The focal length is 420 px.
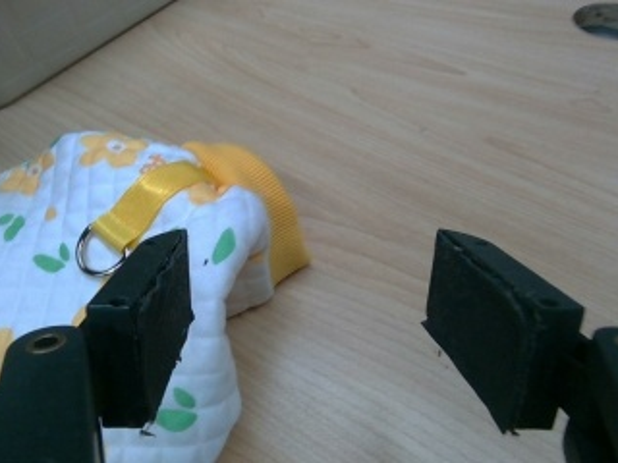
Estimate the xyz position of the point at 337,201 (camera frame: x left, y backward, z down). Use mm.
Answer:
(-14, -227, -16)

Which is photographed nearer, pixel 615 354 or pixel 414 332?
pixel 615 354

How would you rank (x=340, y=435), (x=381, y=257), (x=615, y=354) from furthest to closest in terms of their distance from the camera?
(x=381, y=257) → (x=340, y=435) → (x=615, y=354)

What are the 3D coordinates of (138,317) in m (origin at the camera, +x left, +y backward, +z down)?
(0.028, -0.065, 0.014)

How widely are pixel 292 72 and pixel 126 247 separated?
0.200m

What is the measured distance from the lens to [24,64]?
289mm

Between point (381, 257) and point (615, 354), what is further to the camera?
point (381, 257)

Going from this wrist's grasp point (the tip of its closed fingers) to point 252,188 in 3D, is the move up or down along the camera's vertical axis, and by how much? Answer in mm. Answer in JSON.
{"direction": "up", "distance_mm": 24}

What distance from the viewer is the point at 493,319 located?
0.258 feet

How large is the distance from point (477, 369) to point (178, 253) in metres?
0.064

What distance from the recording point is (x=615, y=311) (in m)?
0.184

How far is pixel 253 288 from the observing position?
0.178 metres

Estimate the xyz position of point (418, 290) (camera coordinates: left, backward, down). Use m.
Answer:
(-0.049, -0.194, 0.026)

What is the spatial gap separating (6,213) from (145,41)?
0.227 m

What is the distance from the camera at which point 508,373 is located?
7.4cm

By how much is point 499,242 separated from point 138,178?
16.6 cm

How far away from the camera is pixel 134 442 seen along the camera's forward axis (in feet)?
0.401

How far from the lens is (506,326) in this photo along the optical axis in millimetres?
75

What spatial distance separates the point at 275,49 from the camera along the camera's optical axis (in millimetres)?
318

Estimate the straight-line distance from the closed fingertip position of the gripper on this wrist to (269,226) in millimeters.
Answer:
54

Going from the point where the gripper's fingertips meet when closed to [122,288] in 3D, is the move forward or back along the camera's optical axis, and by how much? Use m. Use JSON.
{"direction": "back", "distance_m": 0.043}

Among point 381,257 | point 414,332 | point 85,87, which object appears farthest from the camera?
point 85,87

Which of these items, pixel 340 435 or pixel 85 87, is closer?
pixel 340 435

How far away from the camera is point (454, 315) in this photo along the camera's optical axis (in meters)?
0.091

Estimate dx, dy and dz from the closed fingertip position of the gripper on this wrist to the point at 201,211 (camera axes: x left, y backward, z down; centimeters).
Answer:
(3.8, -3.7, -1.4)

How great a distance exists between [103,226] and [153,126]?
0.140 metres

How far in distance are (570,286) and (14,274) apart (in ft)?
0.756
